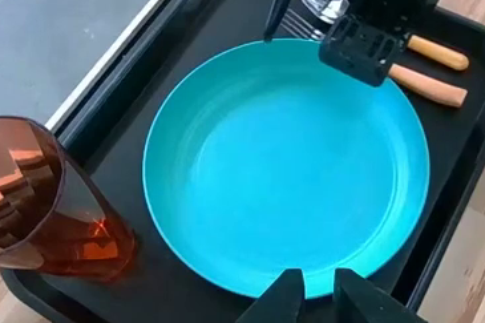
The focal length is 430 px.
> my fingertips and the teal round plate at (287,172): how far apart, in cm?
roughly 30.7 cm
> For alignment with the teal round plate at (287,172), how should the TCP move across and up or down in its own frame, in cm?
You'd move 0.7 cm to the left and 4.6 cm down.
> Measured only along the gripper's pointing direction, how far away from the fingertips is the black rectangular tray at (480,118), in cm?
33.8 cm ahead.
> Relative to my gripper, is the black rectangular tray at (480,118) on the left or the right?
For the black rectangular tray at (480,118), it's right.
